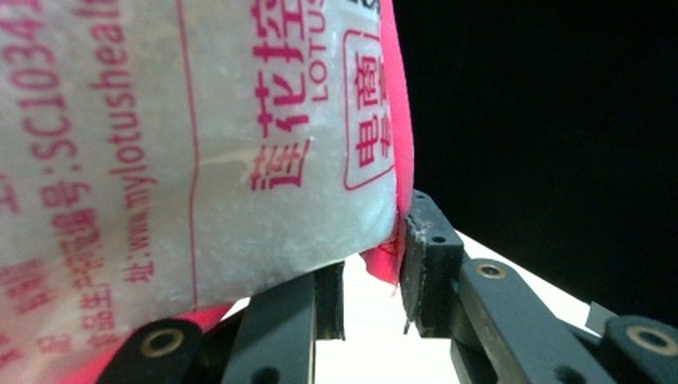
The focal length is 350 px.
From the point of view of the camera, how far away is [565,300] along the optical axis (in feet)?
0.823

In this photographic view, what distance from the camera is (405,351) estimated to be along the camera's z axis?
0.193m

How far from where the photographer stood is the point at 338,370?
0.176m

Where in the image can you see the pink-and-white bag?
(192, 151)

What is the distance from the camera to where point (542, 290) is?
25.5 centimetres

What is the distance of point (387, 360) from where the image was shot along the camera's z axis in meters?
0.187

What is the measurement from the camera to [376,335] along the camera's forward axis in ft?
0.653
